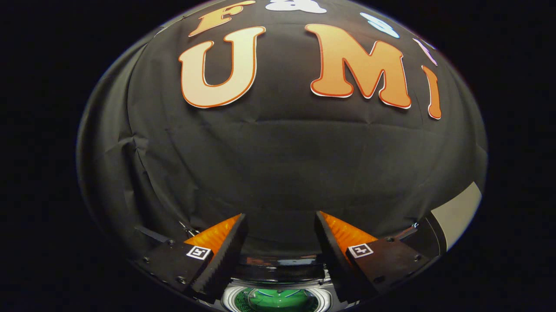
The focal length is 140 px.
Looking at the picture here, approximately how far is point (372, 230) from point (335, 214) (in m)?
0.345

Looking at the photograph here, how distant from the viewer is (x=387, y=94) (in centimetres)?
27.2

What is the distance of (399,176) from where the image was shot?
397 millimetres

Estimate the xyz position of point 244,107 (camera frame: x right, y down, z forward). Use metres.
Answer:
(-0.102, -0.160, 0.353)

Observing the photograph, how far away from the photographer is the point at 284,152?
40.4 cm

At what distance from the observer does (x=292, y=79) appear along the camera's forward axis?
0.302 meters

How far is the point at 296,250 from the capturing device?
0.659 metres

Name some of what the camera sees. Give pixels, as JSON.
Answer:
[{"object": "washing machine", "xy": [278, 299]}]

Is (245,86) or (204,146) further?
(204,146)

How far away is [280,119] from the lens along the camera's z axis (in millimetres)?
360

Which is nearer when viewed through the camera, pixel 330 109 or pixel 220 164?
pixel 330 109

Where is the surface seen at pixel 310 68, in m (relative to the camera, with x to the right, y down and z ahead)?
(0.072, -0.262, 0.279)

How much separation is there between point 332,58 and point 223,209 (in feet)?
2.538

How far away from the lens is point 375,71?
0.786ft

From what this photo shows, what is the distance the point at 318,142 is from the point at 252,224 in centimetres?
52.1

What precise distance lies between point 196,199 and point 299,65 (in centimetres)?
74.7

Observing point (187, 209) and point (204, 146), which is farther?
point (187, 209)

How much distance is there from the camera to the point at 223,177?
18.84 inches
